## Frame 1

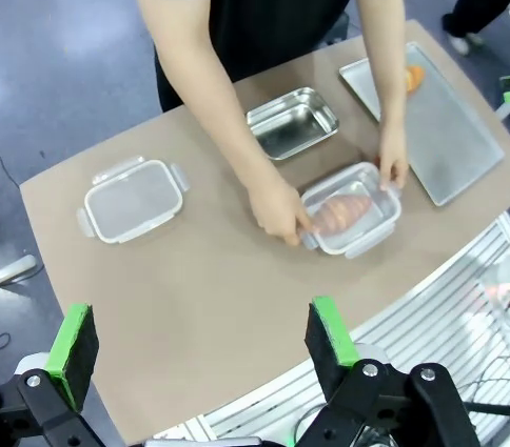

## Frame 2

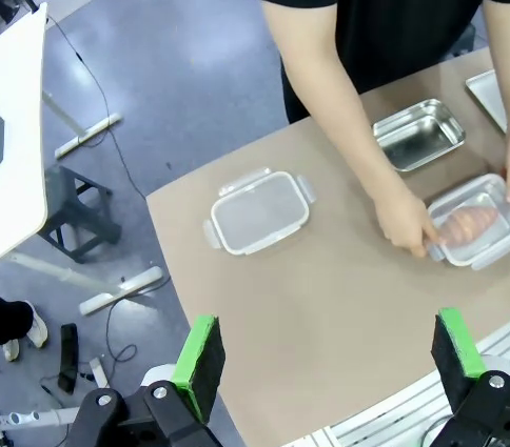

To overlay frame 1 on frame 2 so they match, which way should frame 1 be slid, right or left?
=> right
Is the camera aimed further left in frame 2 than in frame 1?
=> yes
